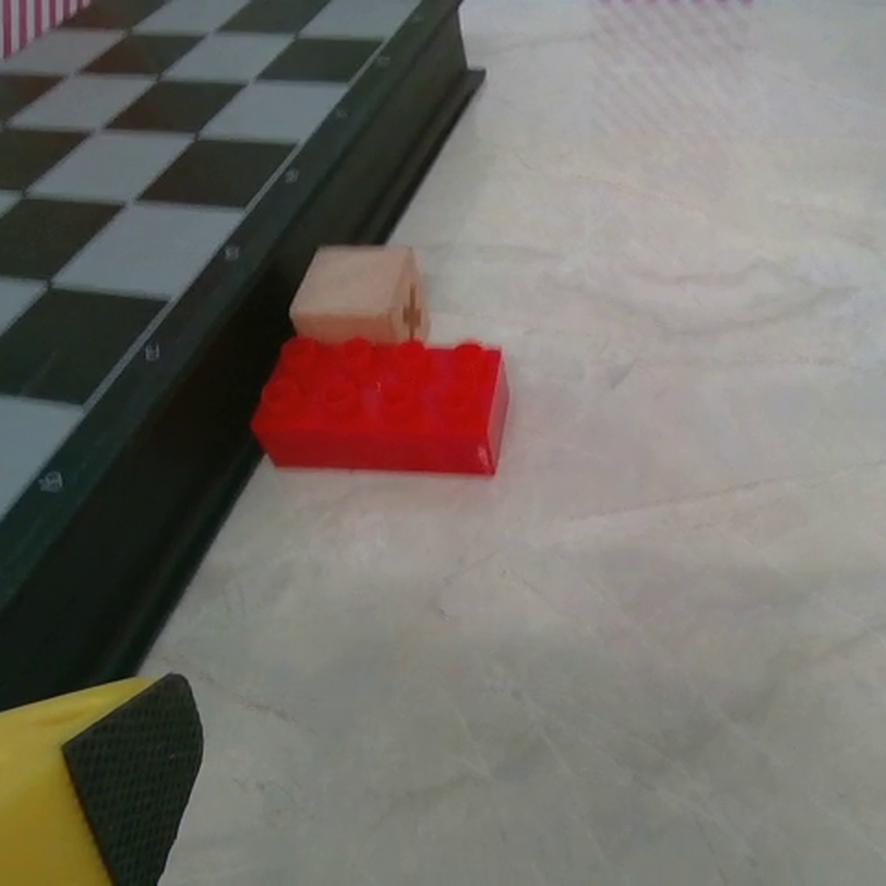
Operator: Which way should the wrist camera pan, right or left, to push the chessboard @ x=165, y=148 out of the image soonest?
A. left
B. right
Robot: B.
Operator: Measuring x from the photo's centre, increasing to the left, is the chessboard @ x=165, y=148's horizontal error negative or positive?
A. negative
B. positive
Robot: B.
